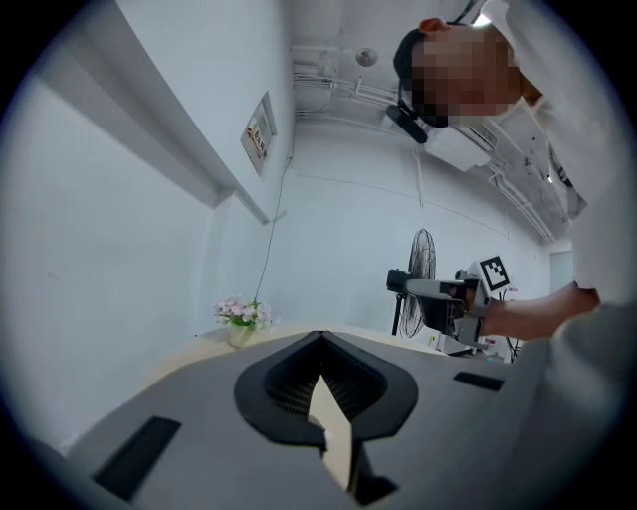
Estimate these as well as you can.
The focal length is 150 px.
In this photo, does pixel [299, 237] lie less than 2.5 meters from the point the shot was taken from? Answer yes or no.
Yes
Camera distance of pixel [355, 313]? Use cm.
Roughly 153.9 centimeters
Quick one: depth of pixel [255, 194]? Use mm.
Roughly 1008 millimeters
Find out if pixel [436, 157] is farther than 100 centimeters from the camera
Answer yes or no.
Yes
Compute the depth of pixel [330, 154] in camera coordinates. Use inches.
Roughly 67.1 inches
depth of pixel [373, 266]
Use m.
Roughly 1.595 meters
